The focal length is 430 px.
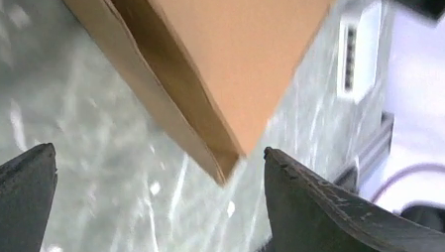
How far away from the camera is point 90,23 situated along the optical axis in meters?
0.191

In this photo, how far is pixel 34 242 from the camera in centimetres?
12.4

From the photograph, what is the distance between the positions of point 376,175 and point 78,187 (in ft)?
2.043

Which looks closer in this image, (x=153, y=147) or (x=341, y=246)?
(x=341, y=246)

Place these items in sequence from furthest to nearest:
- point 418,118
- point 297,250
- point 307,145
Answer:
point 418,118 → point 307,145 → point 297,250

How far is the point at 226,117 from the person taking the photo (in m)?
0.209

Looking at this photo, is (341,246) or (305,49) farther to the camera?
(305,49)

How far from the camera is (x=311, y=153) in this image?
19.39 inches

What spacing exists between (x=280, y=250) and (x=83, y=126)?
13.2 cm

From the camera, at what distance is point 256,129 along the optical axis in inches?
9.29

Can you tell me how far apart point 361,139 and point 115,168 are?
0.476 metres

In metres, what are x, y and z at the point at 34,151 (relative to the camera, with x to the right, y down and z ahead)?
(-0.060, 0.008, 0.130)

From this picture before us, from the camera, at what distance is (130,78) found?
0.223m

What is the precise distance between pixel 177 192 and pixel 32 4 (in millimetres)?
165

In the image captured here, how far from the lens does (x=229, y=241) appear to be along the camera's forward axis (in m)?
0.380

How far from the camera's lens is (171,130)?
0.840 ft

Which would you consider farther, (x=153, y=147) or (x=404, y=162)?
(x=404, y=162)

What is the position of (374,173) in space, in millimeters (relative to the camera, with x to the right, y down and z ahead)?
(248, 76, 737)

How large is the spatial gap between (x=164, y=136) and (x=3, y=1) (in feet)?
0.438

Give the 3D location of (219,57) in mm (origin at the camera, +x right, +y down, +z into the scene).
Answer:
(-2, -31, 190)

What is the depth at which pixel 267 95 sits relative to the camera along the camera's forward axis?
0.238 m

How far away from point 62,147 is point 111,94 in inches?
1.54

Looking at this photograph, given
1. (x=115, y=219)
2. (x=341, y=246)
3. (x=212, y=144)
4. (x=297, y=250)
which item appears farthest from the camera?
(x=115, y=219)
